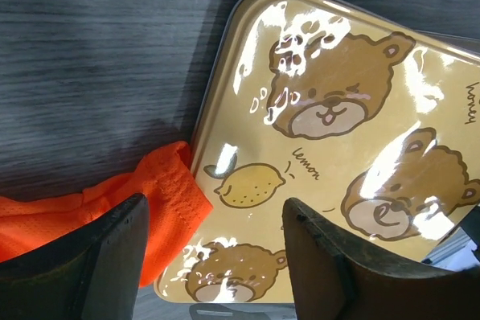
Which half of a mirrored copy of this photo contains the bear-printed lid at pixel [366, 121], right or left?
Left.
For the bear-printed lid at pixel [366, 121] to stay on its side of the gripper but get farther away, must it move right or left in the camera's view?
Right.
